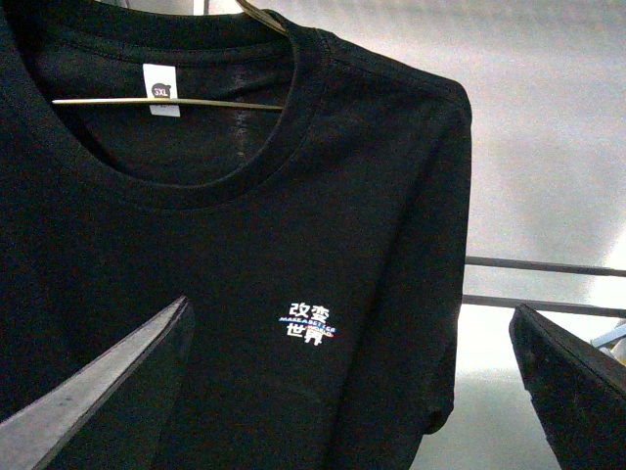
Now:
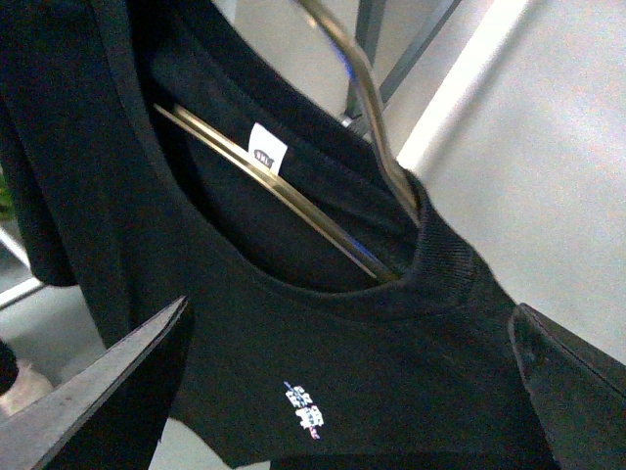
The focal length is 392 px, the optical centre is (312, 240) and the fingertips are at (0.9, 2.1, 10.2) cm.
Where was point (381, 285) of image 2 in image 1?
[283, 108]
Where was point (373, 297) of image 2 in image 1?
[281, 125]
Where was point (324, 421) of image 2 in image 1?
[330, 313]
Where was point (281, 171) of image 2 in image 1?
[179, 93]
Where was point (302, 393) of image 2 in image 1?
[298, 308]
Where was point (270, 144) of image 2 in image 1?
[161, 73]
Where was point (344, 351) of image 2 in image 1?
[301, 205]
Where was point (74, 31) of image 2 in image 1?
out of view
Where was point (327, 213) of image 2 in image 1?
[228, 100]
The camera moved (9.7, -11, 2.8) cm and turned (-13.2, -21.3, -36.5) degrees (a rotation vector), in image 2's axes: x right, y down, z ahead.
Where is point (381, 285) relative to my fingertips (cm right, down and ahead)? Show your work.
Match in image 1: (283, 108)
Lens distortion: small
Without the rotation = (283, 108) rotated by (13.2, 21.3, 36.5) degrees = (566, 47)
Shift in y = 47 - 285 = -238 px
Pixels from centre = 47 - 240 = -193 px
Depth = (focal length * move down - pixels from centre * move ahead) / shift = (392 * (-11) - (-193) * 2.8) / (-238) = (-4312 - (-540.4)) / (-238) = -3771.6 / (-238) = 15.8 cm
Right of the camera = (x - centre x) * depth / focal length = (381 - 312) * 15.8 / 392 = 2.8 cm
Down from the camera = (y - centre y) * depth / focal length = (285 - 240) * 15.8 / 392 = 1.8 cm
From the fingertips = (right, down, depth) - fingertips = (2.8, 1.8, 15.8) - (0.9, 2.1, 10.2) = (1.9, -0.3, 5.6) cm
Between the fingers? no
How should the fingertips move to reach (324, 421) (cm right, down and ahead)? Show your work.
Match in image 1: (330, 313)
Lens distortion: small
Without the rotation = (330, 313) rotated by (13.2, 21.3, 36.5) degrees = (451, 272)
Shift in y = 272 - 421 = -149 px
Pixels from centre = 272 - 240 = 32 px
Depth = (focal length * move down - pixels from centre * move ahead) / shift = (392 * (-11) - 32 * 2.8) / (-149) = (-4312 - 89.6) / (-149) = -4401.6 / (-149) = 29.5 cm
Right of the camera = (x - centre x) * depth / focal length = (324 - 312) * 29.5 / 392 = 0.9 cm
Down from the camera = (y - centre y) * depth / focal length = (421 - 240) * 29.5 / 392 = 13.6 cm
From the fingertips = (right, down, depth) - fingertips = (0.9, 13.6, 29.5) - (0.9, 2.1, 10.2) = (0.0, 11.5, 19.3) cm
Between the fingers? no
